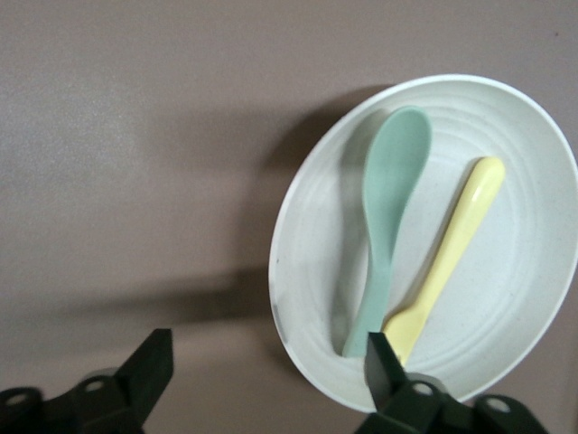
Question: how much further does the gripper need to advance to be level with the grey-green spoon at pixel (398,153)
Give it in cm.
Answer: Estimated 2.9 cm.

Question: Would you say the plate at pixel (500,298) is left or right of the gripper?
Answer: Right, as far as I can tell.

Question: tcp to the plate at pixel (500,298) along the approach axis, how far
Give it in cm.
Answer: The plate at pixel (500,298): 7.7 cm.

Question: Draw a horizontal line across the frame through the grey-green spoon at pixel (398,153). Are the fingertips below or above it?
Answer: In the frame, the fingertips are below the grey-green spoon at pixel (398,153).

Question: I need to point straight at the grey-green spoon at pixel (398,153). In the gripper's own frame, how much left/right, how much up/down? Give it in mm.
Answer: It's 67 mm to the right and 96 mm up.

